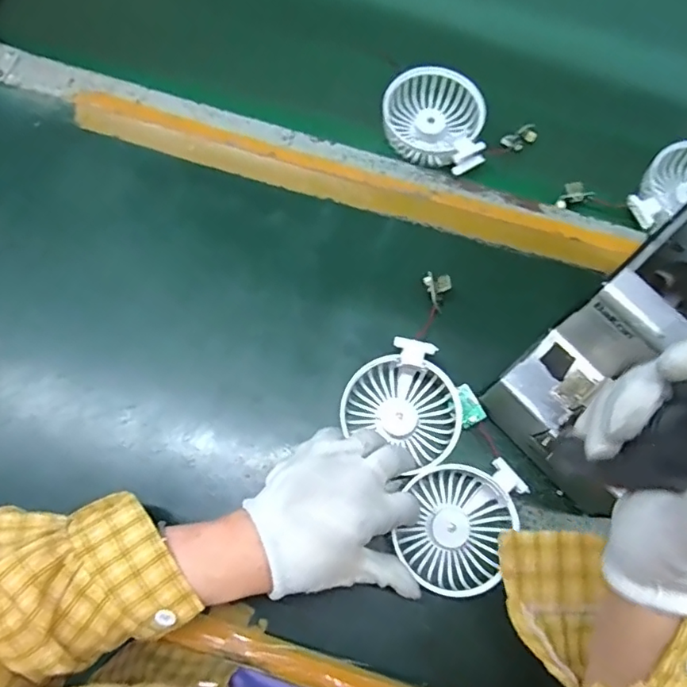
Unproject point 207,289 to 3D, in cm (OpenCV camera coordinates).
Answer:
(-11.5, -4.5, 46.3)

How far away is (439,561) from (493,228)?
0.28 metres

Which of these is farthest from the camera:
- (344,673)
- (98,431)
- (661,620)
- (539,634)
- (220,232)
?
(220,232)

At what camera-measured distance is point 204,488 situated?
0.41m

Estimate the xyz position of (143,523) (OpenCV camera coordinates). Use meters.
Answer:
(-0.128, 0.116, 0.343)

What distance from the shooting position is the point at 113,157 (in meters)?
0.51

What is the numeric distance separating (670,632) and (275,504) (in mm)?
224

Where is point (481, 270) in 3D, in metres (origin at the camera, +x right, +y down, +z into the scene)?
(0.119, -0.062, 0.467)

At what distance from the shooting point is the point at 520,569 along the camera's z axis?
34.2 cm

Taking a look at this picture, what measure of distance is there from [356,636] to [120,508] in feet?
0.65

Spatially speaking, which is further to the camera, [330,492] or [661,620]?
[330,492]

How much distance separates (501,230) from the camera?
480 mm

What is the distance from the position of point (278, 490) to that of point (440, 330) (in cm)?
18.9

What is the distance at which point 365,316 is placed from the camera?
457 millimetres

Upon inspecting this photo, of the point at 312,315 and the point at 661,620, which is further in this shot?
the point at 312,315

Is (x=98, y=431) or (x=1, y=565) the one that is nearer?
(x=1, y=565)

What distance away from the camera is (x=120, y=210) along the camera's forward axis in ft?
1.58

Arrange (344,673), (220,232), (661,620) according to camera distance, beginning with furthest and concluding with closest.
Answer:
1. (220,232)
2. (344,673)
3. (661,620)

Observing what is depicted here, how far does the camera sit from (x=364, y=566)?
1.144ft

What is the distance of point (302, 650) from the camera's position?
1.259 feet

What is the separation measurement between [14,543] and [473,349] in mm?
353

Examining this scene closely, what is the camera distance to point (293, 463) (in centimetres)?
36.7

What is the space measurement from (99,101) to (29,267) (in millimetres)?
174
